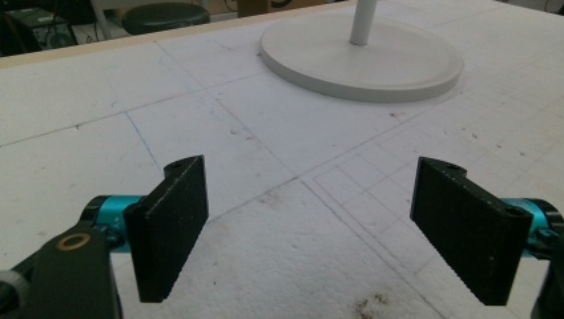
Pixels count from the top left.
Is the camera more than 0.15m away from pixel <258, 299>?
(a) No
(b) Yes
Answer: (a)
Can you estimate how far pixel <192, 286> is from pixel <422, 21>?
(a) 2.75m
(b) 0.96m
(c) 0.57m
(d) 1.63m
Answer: (c)
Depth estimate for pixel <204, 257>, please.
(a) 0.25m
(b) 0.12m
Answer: (b)
